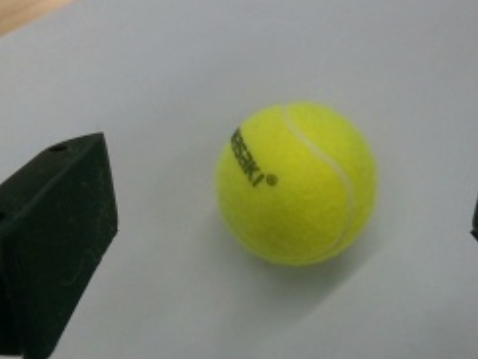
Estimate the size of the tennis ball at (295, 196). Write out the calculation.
Actual size ~ 6.0 cm
Edges: (295, 104), (295, 263)
Apparent size = 263 - 104 = 159 px
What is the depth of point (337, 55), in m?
0.248
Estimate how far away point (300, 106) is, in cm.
16.4
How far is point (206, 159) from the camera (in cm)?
21.9
